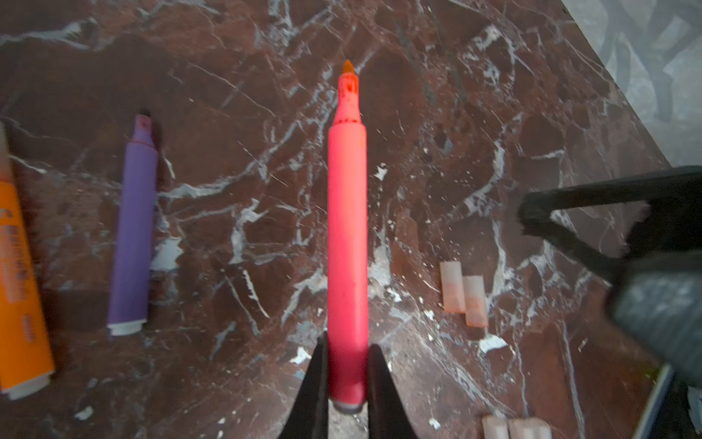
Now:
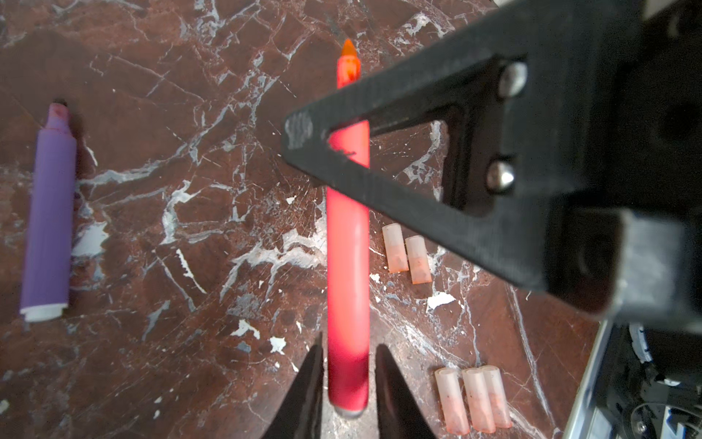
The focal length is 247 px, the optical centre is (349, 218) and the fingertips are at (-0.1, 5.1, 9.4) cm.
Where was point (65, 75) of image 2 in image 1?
[148, 83]
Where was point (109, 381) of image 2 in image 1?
[179, 398]
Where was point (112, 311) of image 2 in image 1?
[183, 328]
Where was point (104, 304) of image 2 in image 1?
[177, 321]
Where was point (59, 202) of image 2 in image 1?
[142, 215]
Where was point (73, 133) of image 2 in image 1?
[155, 145]
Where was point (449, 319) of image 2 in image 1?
[500, 365]
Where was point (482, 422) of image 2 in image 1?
out of view
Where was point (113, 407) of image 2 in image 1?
[182, 423]
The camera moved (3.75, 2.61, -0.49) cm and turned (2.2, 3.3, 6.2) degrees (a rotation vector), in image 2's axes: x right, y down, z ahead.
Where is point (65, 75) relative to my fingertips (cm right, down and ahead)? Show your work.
Match in image 1: (148, 83)
Lens distortion: small
With the camera's turn undone = (148, 83) rotated by (-2.2, -3.3, -6.2) degrees = (114, 112)
Disparity in x = 114 - 65 = 49 px
Pixels from centre = 114 - 349 = -235 px
Depth = (focal length * move right - pixels from centre * move ahead) / disparity = (247 * 3.75 - (-235) * (-0.49)) / 49 = (926.25 - 115.15) / 49 = 811.1 / 49 = 16.6 cm
Right of the camera ≈ -19.2 cm
Down from the camera ≈ -9.0 cm
Offset = (right, down, depth) - fingertips = (-19.2, -9.0, 16.6) - (-0.1, 5.1, 9.4) = (-19.1, -14.1, 7.2) cm
Between the fingers? no
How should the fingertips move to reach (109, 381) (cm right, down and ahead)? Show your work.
Match in image 1: (179, 398)
Lens distortion: small
With the camera's turn undone = (179, 398) rotated by (-2.2, -3.3, -6.2) degrees = (174, 441)
Disparity in x = 174 - 109 = 65 px
Pixels from centre = 174 - 349 = -175 px
Depth = (focal length * move right - pixels from centre * move ahead) / disparity = (247 * 3.75 - (-175) * (-0.49)) / 65 = (926.25 - 85.75) / 65 = 840.5 / 65 = 12.9 cm
Right of the camera ≈ -12.6 cm
Down from the camera ≈ 8.0 cm
Offset = (right, down, depth) - fingertips = (-12.6, 8.0, 12.9) - (-0.1, 5.1, 9.4) = (-12.5, 2.9, 3.5) cm
Between the fingers? no
